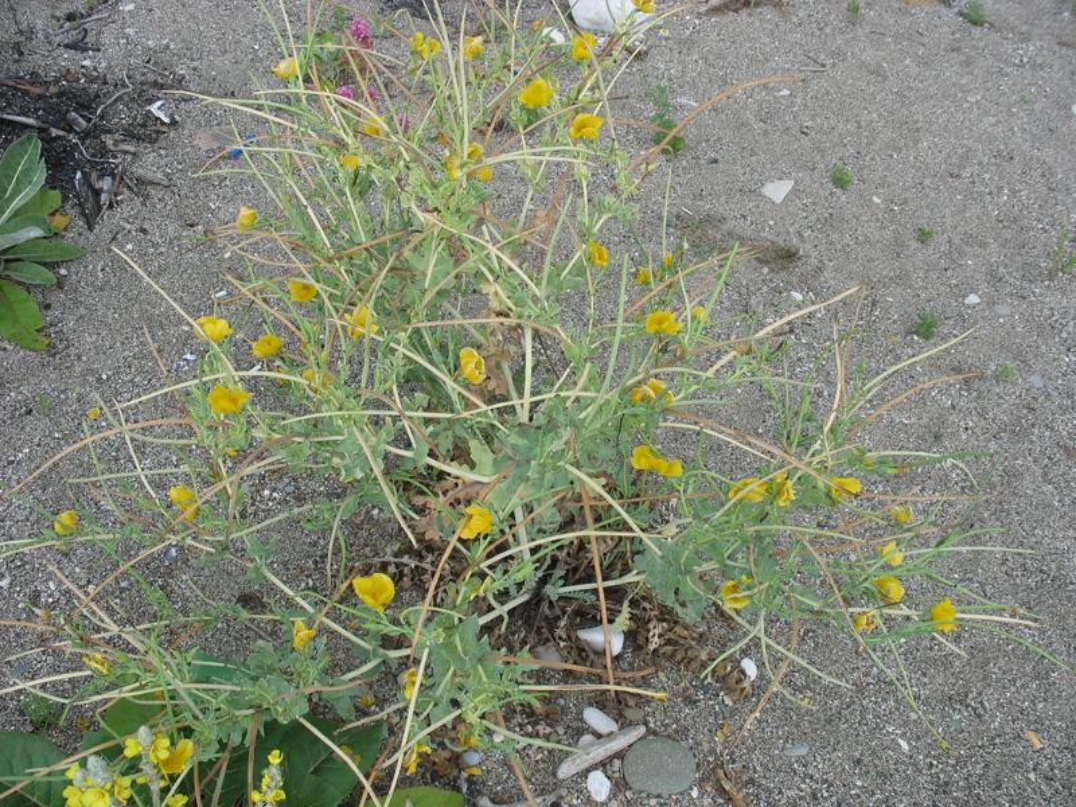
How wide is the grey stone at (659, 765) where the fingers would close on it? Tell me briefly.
That'd be about 0.07 m.
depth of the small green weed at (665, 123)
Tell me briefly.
Depth: 2.02 m.
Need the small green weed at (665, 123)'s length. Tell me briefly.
Somewhere around 0.11 m.
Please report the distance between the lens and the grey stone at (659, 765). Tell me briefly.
Somewhere near 1.37 m.
